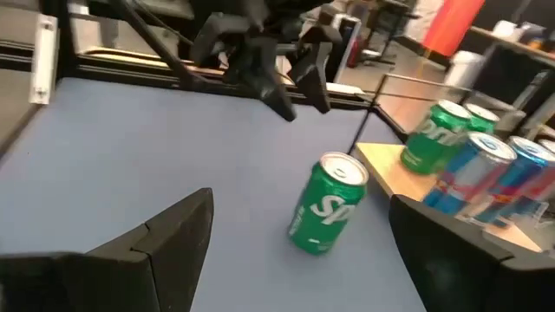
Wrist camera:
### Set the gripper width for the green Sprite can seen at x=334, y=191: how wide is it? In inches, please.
Roughly 2.2 in

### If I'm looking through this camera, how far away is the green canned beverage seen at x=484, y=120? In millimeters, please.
Roughly 437 mm

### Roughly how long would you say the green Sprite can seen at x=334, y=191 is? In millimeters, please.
Roughly 129 mm

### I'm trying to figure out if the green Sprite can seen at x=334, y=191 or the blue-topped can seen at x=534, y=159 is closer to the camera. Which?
The green Sprite can

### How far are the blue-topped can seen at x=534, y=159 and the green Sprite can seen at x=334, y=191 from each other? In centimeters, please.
Roughly 25.8 cm

